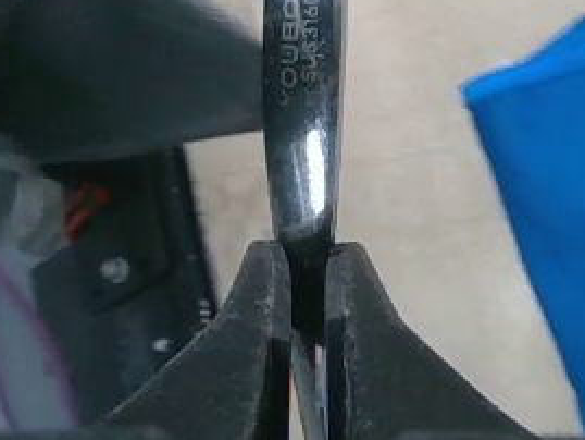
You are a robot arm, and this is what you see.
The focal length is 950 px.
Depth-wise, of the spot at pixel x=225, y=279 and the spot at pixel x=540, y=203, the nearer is the spot at pixel x=540, y=203.
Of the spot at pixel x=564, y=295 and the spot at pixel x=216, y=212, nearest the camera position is the spot at pixel x=564, y=295.
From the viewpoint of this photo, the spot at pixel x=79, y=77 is 18.6 cm away.
